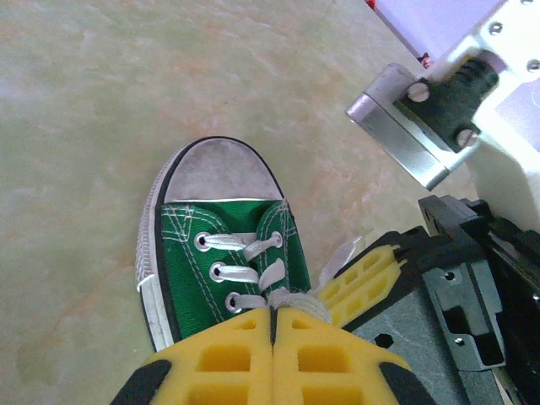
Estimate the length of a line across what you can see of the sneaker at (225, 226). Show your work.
True size ≈ 8.8 cm
Edge pixels: (137, 261), (286, 202)
Size in the image = √((286 − 137)² + (261 − 202)²) = 160 px
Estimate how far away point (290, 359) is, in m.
0.064
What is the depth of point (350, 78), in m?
0.429
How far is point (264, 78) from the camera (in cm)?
33.2
